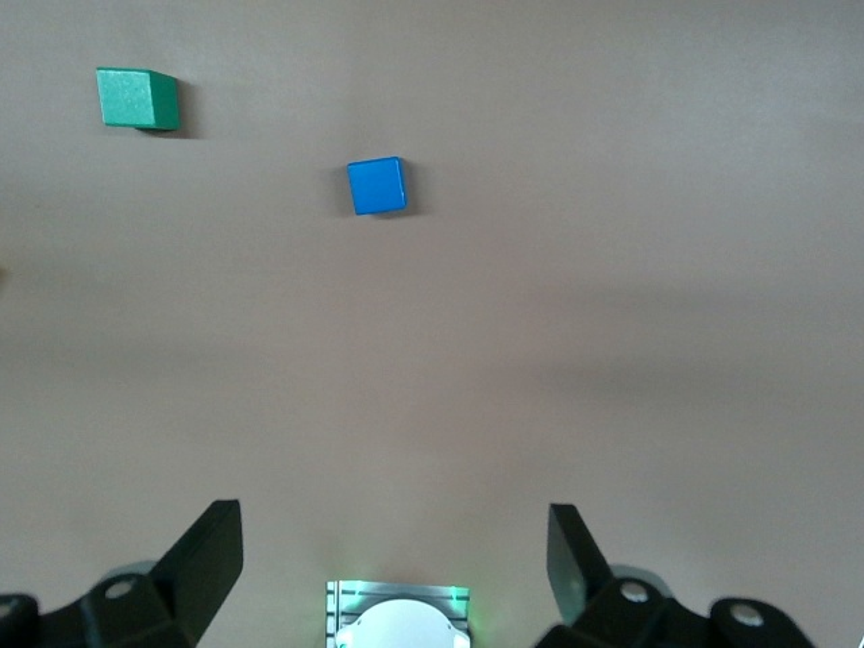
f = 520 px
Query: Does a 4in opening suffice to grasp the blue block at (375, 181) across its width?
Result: Yes
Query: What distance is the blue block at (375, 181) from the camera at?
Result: 19.6in
